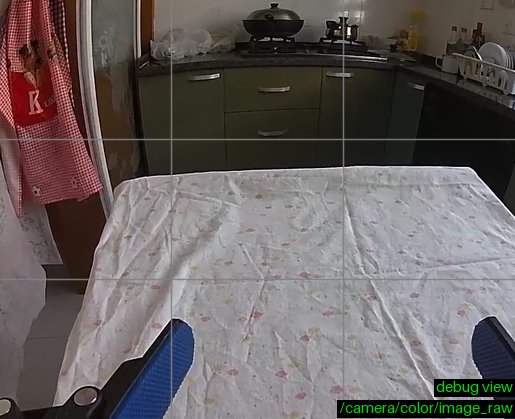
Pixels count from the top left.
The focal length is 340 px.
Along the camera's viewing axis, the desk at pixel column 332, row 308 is 31.8cm out.
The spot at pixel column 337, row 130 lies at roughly 167.7cm from the camera.
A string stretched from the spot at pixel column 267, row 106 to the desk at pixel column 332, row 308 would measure 138.3cm.
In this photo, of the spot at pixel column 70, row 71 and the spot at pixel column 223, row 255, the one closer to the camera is the spot at pixel column 223, row 255.
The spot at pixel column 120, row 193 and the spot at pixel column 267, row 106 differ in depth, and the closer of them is the spot at pixel column 120, row 193.
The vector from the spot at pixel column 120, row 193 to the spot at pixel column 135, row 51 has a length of 125.6cm.
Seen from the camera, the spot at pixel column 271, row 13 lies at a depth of 148.6cm.
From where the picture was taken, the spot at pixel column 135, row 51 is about 144.8cm away.
